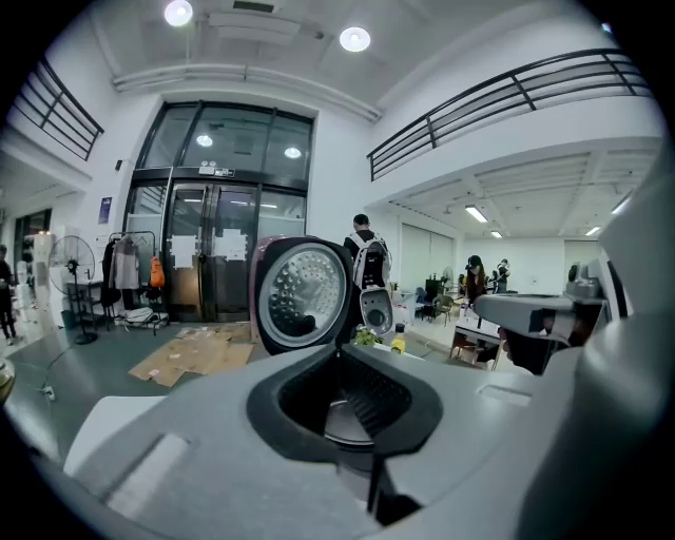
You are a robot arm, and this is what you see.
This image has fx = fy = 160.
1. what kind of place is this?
A big white-walled indoor workspace with a high ceiling and railed upper level.
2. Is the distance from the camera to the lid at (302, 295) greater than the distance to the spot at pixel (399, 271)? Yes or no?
no
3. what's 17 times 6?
17 times 6 is 102.
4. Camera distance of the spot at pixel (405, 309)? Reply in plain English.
Its depth is about 278 cm.
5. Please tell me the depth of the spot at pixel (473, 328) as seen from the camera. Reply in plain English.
Roughly 143 cm.
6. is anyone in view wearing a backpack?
Yes, a person near the middle has a light-coloured backpack on.
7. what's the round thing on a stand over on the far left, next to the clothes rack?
a standing fan
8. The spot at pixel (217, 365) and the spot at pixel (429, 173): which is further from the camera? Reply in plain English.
The more distant is the spot at pixel (429, 173).
